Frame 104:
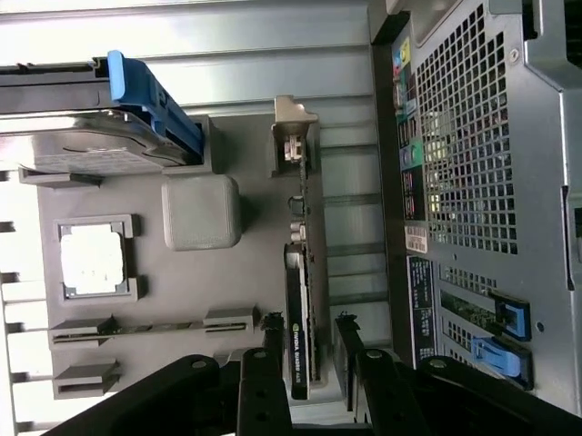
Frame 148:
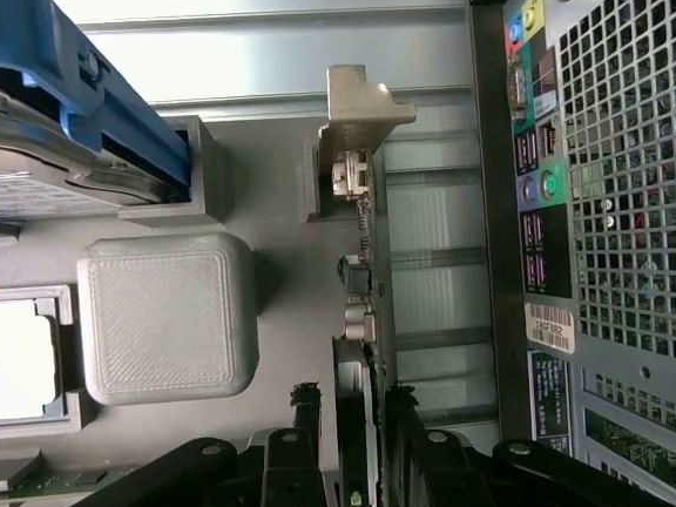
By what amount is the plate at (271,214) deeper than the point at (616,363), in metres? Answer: by 0.062 meters
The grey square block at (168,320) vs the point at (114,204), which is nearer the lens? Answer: The grey square block at (168,320) is closest.
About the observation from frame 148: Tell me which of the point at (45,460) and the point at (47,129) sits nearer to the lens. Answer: Going with the point at (47,129).
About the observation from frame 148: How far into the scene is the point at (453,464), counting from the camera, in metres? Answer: I'd say 0.094 meters.
